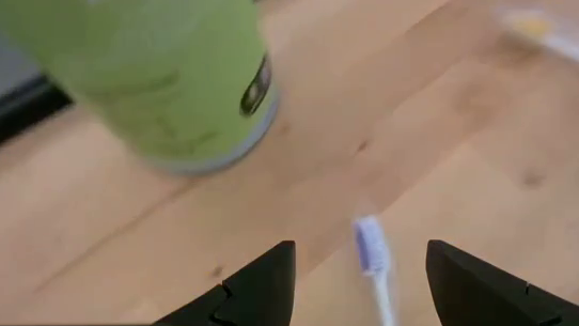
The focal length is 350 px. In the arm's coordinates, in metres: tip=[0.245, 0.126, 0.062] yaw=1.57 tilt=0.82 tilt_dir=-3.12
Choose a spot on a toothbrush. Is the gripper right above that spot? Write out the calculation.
Toothbrush: at (373, 250)
Spot straight below the gripper: (352, 293)
Error right in the picture ≈ 0.011 m
Error up in the picture ≈ 0.020 m
Picture right, in the arm's axes = (cos(yaw), sin(yaw)) = (cos(1.57), sin(1.57)) = (0.001, 1.000)
Picture up, in the arm's axes = (-sin(yaw), cos(yaw)) = (-1.000, 0.001)
Move = error right × picture right + error up × picture up = 0.011 × (0.001, 1.000) + 0.020 × (-1.000, 0.001) = (-0.020, 0.011) m
Target = tip + move = (0.245, 0.126) + (-0.020, 0.011) = (0.225, 0.137) m
Length of the move = √((-0.020)² + 0.011²) = 0.023 m
Lined up (within 0.02 m)? 0.023 ≥ 0.02, so no
